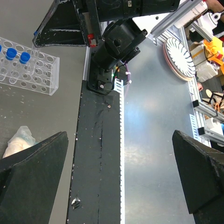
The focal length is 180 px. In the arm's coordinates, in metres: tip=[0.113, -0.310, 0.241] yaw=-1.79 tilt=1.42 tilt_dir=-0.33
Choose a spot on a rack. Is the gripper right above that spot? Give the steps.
Rack: pixel (36, 70)
Where the gripper would land: (40, 175)
Offset right in the picture ~ -0.053 m
Offset up in the picture ~ 0.203 m
Picture right, in the arm's axes = (cos(yaw), sin(yaw)) = (cos(-1.79), sin(-1.79)) = (-0.217, -0.976)
Picture up, in the arm's axes = (-sin(yaw), cos(yaw)) = (0.976, -0.217)
Move = offset right * picture right + offset up * picture up = -0.053 * (-0.217, -0.976) + 0.203 * (0.976, -0.217) = (0.210, 0.008) m
Target = tip + move = (0.113, -0.310) + (0.210, 0.008) = (0.323, -0.302) m
Distance to move = sqrt(0.210**2 + 0.008**2) = 0.210 m
Lined up (within 0.02 m)? 0.210 >= 0.02, so no
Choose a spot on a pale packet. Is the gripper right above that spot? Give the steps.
Pale packet: pixel (18, 140)
Where the gripper would land: (40, 175)
Offset right in the picture ~ -0.052 m
Offset up in the picture ~ 0.045 m
Picture right, in the arm's axes = (cos(yaw), sin(yaw)) = (cos(-1.79), sin(-1.79)) = (-0.217, -0.976)
Picture up, in the arm's axes = (-sin(yaw), cos(yaw)) = (0.976, -0.217)
Move = offset right * picture right + offset up * picture up = -0.052 * (-0.217, -0.976) + 0.045 * (0.976, -0.217) = (0.055, 0.041) m
Target = tip + move = (0.113, -0.310) + (0.055, 0.041) = (0.168, -0.269) m
Distance to move = sqrt(0.055**2 + 0.041**2) = 0.069 m
Lined up (within 0.02 m)? 0.069 >= 0.02, so no
